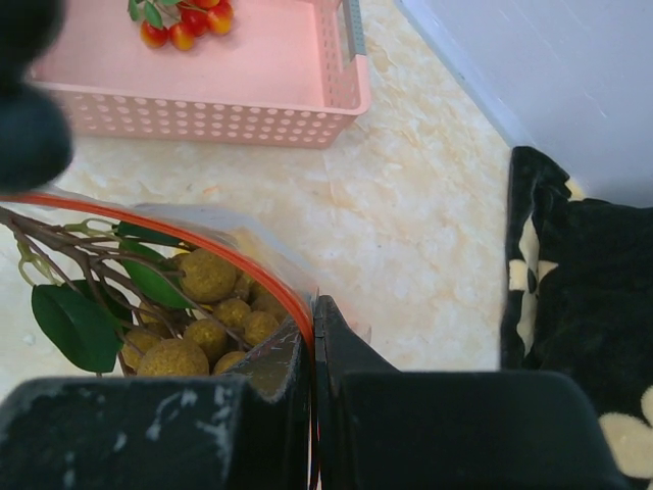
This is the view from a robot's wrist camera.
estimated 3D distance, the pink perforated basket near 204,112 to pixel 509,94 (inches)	15.7
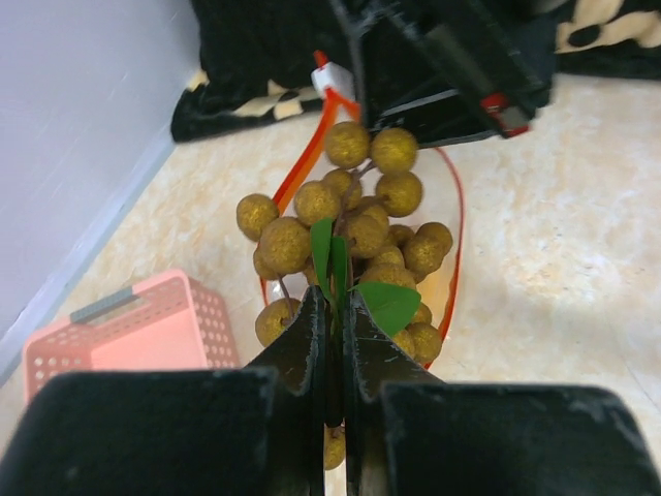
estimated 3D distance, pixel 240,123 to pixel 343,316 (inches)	18.9
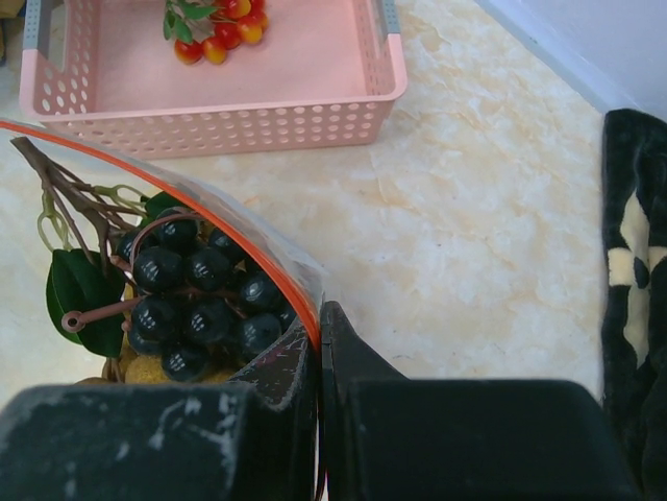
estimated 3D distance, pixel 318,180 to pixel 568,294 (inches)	10.1
